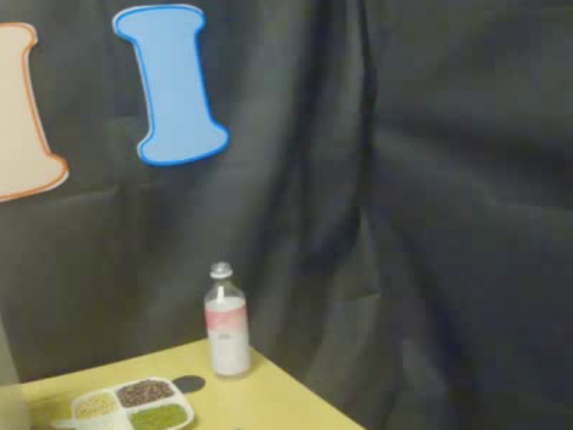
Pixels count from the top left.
Looking through the camera, the bottle located at 227,319 is about 63.3 centimeters away.
The distance from the bottle located at 227,319 to the divided food dish located at 132,411 is 19.6 centimeters.
Looking through the camera, point 70,9 is about 60.2 centimeters away.
Looking through the camera, point 192,289 is about 77.3 centimeters away.
Between the divided food dish located at 132,411 and point 82,126, the one that lies farther from the camera is point 82,126.
The distance from the camera to point 316,247 is 91.8 centimeters.
The actual distance between point 82,126 and point 192,289 is close to 35.8 centimeters.
The range from the camera to point 339,225 is 94.1 centimeters.
